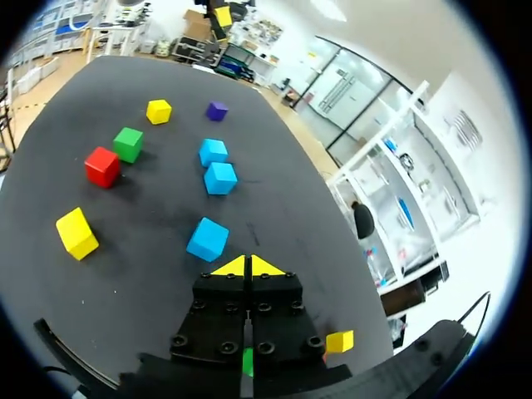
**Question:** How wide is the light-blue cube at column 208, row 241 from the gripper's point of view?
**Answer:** The light-blue cube at column 208, row 241: about 3.0 cm.

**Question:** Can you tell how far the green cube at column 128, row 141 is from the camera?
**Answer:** It's roughly 16.2 cm from the lens.

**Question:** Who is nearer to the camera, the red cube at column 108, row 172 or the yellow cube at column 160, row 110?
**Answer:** Looks like the red cube.

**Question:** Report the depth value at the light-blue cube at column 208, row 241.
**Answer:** 15.5 cm from the camera.

